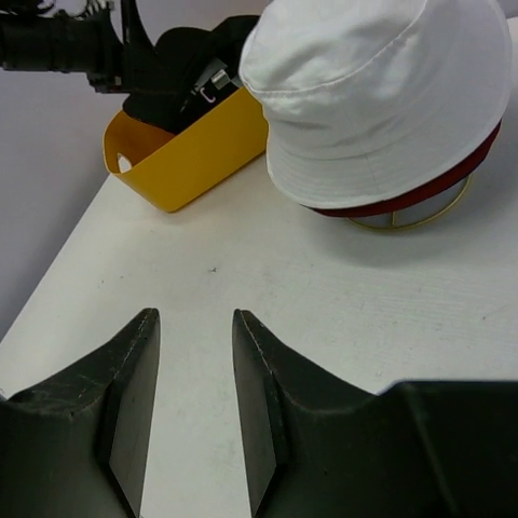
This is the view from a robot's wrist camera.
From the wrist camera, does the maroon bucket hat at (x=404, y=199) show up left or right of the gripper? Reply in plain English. That's right.
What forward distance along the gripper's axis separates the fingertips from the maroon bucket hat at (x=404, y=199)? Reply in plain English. Roughly 0.194 m ahead of the tips.
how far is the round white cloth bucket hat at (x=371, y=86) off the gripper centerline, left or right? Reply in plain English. My estimate is 0.127 m to the right.
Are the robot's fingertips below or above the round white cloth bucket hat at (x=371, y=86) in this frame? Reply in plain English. The robot's fingertips appear below the round white cloth bucket hat at (x=371, y=86) in the frame.
